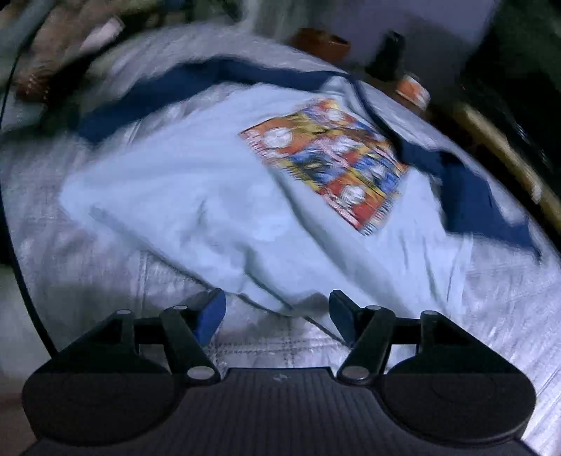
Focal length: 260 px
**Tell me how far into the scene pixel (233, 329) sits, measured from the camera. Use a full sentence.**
The camera sees pixel (233, 329) at a depth of 14.3 cm.

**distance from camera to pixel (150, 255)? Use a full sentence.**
The camera is separated from pixel (150, 255) by 15.3 cm.

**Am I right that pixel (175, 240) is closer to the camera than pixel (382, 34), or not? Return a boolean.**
true

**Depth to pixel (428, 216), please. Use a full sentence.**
In this image, the depth of pixel (428, 216) is roughly 23.2 cm.

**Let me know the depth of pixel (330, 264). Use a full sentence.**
The z-distance from the camera to pixel (330, 264) is 18.0 cm.

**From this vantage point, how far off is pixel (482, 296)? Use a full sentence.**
The picture puts pixel (482, 296) at a depth of 20.1 cm.

